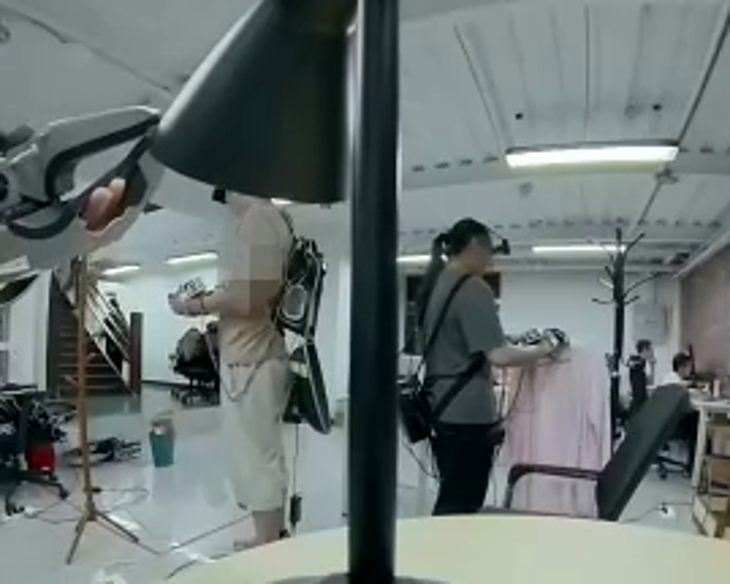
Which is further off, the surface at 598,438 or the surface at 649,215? surface at 649,215
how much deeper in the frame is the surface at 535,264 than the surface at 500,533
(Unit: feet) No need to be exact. 16
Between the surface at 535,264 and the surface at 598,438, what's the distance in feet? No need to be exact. 14
